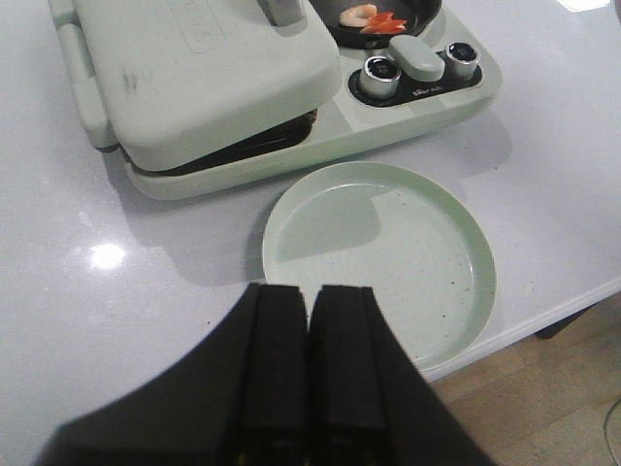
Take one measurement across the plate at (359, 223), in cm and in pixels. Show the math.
Real size: about 18.5 cm
Edges: (281, 197), (490, 310)
Size in the image = sqrt((490 - 281)^2 + (310 - 197)^2) = 238 px
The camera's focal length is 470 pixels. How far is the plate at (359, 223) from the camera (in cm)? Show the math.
Distance from the camera = focal length * real size / size in the image = 470 * 18.5 / 238 = 36.5 cm
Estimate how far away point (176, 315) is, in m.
0.350
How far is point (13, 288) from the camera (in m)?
0.347
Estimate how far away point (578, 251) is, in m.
0.420
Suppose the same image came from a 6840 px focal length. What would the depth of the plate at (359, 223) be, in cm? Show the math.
Distance from the camera = focal length * real size / size in the image = 6840 * 18.5 / 238 = 531.7 cm
